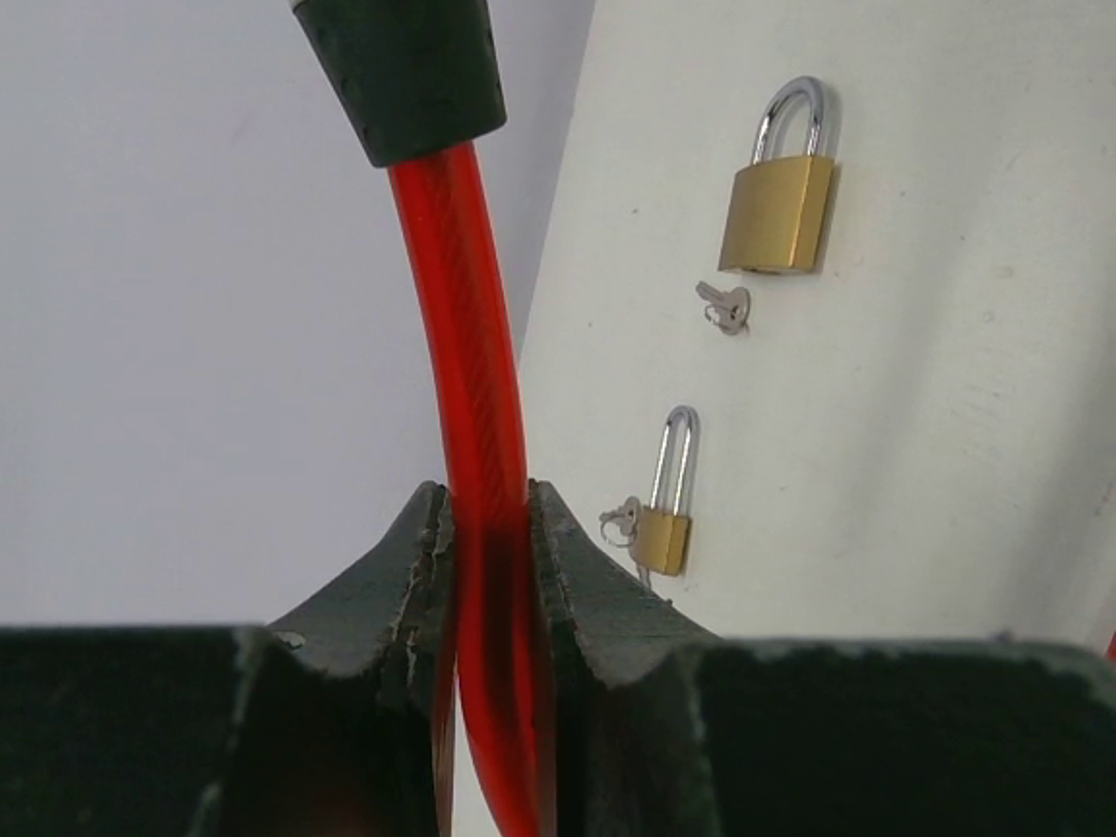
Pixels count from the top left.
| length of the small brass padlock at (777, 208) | 0.075 m |
